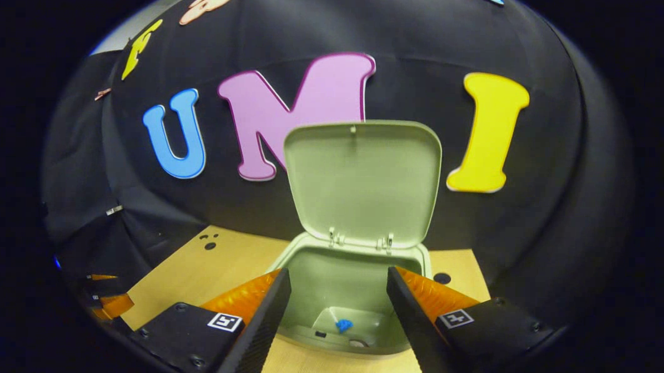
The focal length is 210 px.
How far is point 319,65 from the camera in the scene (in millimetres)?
307

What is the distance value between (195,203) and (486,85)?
38.92 inches

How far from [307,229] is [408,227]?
15.8 cm

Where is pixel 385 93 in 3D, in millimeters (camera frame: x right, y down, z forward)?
(96, -191, 314)

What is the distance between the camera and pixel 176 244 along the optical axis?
0.745 m

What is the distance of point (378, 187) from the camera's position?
240 millimetres

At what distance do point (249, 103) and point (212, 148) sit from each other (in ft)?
0.632

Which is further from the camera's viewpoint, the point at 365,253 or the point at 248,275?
the point at 248,275

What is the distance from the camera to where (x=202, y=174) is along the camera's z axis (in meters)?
0.535

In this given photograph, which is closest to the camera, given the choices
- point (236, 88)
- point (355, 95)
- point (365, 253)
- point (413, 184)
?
point (413, 184)

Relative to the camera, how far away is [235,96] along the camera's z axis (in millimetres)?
369

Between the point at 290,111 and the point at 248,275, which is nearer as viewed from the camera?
the point at 290,111

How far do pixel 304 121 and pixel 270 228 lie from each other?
0.456 m

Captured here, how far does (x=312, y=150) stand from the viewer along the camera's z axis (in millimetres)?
243

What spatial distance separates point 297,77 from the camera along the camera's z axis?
328 mm

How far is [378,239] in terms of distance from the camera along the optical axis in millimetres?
276

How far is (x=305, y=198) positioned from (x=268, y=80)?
287 mm

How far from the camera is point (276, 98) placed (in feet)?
1.170

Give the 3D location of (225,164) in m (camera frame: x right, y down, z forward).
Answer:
(-0.296, -0.068, 0.494)

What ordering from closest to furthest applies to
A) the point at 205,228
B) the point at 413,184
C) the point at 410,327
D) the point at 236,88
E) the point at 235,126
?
the point at 410,327 < the point at 413,184 < the point at 236,88 < the point at 235,126 < the point at 205,228

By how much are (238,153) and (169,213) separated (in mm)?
644

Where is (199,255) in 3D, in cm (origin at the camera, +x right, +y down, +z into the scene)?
(-53.5, 31.2, 62.6)

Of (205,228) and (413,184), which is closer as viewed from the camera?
(413,184)
